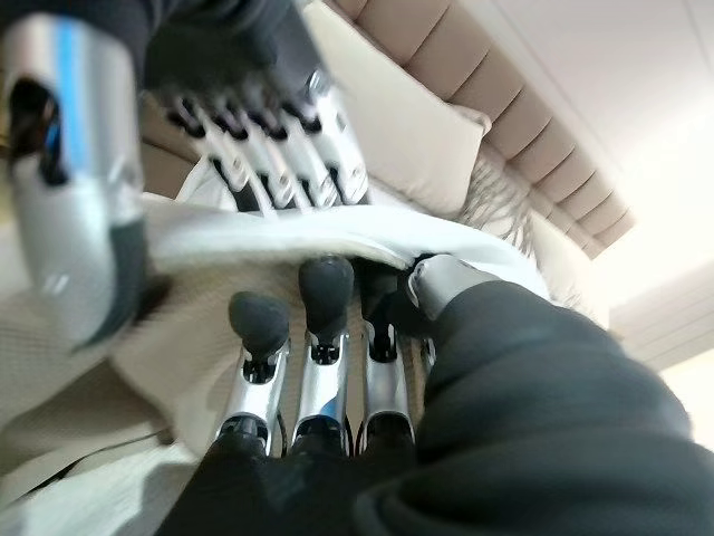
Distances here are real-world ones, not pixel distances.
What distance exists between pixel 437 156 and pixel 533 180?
2.040 feet

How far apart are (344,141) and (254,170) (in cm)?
4.0

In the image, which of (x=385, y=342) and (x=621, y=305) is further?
(x=621, y=305)

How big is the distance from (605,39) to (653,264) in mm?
1606

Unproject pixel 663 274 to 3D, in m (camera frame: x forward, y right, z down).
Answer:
(2.223, 1.999, 0.016)

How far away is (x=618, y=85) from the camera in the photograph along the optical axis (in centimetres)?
125.7

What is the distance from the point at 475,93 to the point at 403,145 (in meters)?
0.40

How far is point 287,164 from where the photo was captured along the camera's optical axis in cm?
12.7

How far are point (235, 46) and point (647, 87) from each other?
1730 mm

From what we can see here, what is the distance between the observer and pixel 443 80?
1010 millimetres

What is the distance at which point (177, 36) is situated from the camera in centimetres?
10.0

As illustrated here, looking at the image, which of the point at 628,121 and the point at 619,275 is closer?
the point at 628,121

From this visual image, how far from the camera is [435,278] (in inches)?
3.20

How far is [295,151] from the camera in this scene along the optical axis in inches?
4.73

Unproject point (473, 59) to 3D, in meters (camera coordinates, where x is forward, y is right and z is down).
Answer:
(0.986, 0.346, -0.608)

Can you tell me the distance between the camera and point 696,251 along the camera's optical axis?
2.07 meters

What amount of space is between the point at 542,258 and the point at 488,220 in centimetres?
30.9

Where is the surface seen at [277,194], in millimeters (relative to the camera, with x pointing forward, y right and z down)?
(136, -30, -31)

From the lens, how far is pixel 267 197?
5.47 inches

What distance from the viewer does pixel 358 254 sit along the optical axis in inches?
3.80

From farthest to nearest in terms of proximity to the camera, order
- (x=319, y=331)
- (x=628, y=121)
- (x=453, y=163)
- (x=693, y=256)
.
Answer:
(x=693, y=256) → (x=628, y=121) → (x=453, y=163) → (x=319, y=331)

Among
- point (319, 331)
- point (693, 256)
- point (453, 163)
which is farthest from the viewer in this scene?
point (693, 256)

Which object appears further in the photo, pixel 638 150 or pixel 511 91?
pixel 638 150
